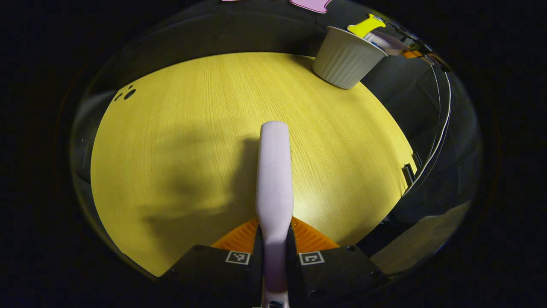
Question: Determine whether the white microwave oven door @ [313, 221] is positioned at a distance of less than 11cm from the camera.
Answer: I can't find the white microwave oven door in this picture.

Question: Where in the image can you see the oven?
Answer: I don't see any oven in this image.

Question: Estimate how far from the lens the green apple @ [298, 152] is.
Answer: I don't see any green apple in this image.

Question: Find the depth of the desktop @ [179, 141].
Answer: 17.1cm.

